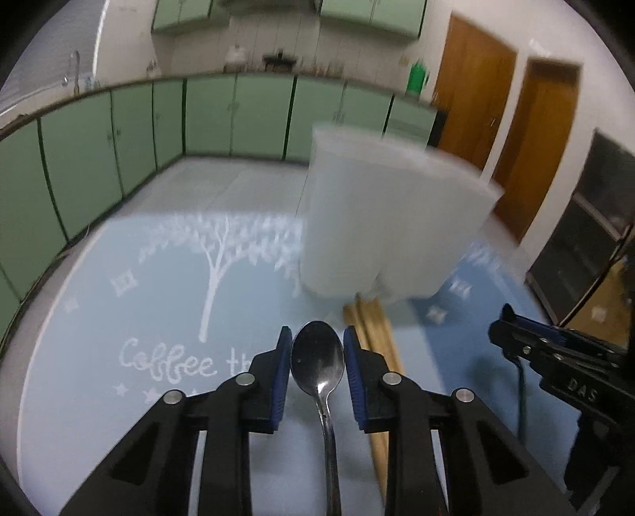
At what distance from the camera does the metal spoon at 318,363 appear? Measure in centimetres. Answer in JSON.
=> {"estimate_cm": 11.3}
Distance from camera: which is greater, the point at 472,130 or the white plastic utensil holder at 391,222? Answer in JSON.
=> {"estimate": "point at 472,130"}
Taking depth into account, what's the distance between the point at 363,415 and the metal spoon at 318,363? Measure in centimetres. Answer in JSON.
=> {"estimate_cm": 4.8}
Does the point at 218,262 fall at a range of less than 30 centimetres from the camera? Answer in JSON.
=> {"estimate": true}
